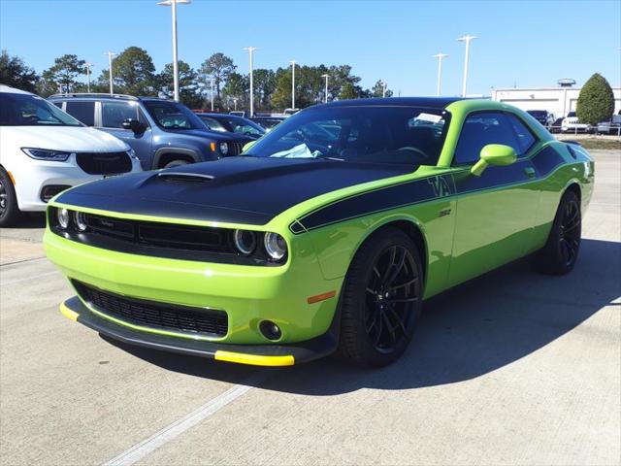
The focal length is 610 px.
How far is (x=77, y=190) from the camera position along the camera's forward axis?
3381 millimetres

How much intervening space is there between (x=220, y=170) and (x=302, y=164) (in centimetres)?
47

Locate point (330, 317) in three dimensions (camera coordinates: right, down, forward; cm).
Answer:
(9, 39, 282)

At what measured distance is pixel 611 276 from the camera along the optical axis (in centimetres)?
528

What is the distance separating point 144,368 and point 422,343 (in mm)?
1570

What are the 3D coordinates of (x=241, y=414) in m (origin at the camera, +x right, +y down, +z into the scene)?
(-0.31, 0.80, 2.70)

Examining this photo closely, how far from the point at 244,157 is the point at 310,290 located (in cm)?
168

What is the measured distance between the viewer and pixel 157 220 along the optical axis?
2.77m

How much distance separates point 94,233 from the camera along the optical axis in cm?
317

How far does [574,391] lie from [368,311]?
3.54 ft

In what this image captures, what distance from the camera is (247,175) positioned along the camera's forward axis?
128 inches

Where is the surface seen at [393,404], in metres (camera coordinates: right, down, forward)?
(0.38, 0.79, 2.81)

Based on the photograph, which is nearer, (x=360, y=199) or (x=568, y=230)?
(x=360, y=199)

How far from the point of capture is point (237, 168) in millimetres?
3490

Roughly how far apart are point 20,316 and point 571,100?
72.5 meters

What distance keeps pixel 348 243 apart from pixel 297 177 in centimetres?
60

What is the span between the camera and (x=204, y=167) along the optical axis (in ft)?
11.7

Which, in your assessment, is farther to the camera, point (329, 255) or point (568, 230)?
point (568, 230)

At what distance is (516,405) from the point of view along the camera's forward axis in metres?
2.83

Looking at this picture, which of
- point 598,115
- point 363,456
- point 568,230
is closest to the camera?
point 363,456

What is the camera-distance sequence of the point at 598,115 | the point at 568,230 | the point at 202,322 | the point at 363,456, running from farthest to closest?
the point at 598,115, the point at 568,230, the point at 202,322, the point at 363,456

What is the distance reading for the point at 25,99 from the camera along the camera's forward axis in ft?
25.6

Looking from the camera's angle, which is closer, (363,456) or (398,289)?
(363,456)
